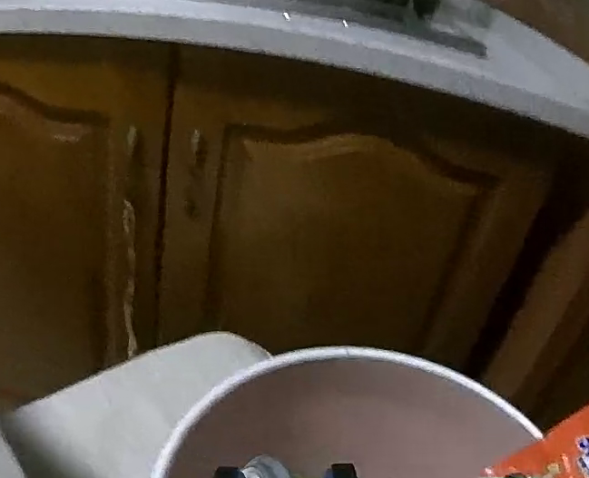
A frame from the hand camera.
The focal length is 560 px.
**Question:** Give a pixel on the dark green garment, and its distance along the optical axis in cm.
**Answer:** No dark green garment in view, so I can't say.

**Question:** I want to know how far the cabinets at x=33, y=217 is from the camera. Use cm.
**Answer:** 65.9 centimeters

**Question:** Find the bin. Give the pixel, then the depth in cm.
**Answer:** x=214, y=405, 23.5 centimeters

